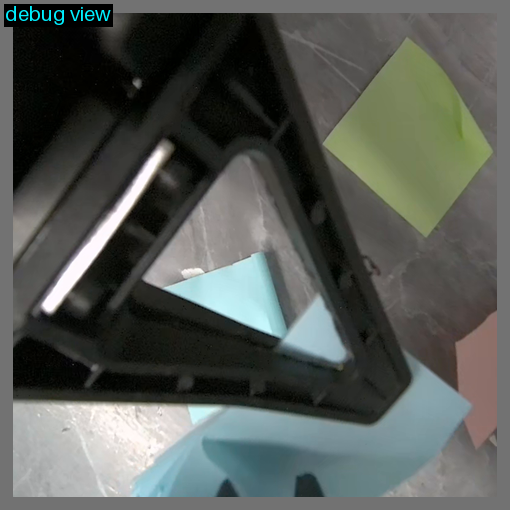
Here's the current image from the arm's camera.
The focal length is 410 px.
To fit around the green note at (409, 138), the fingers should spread 7.5 cm.
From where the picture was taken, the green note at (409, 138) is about 22.7 cm away.
